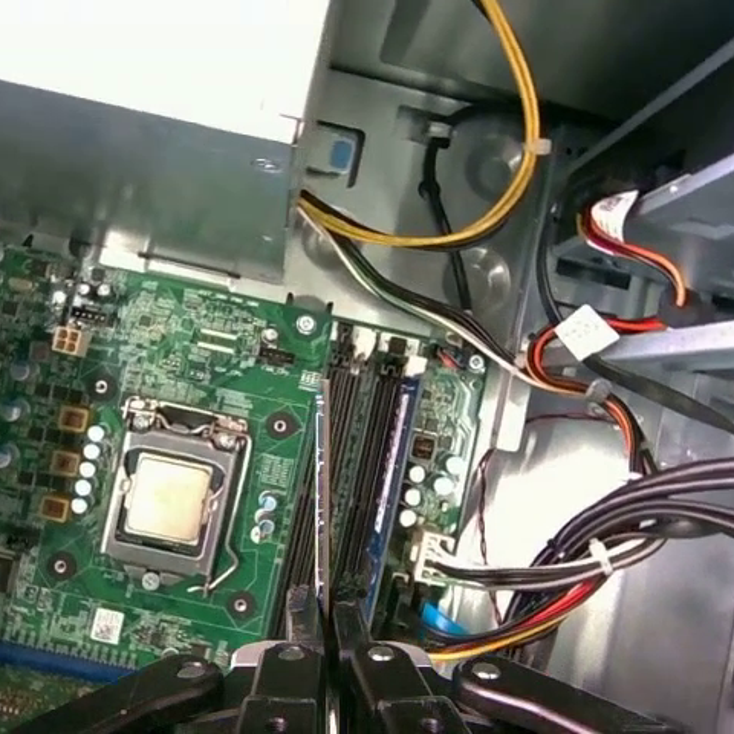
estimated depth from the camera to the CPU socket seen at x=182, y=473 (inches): 10
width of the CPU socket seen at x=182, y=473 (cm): 5
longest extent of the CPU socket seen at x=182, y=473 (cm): 7
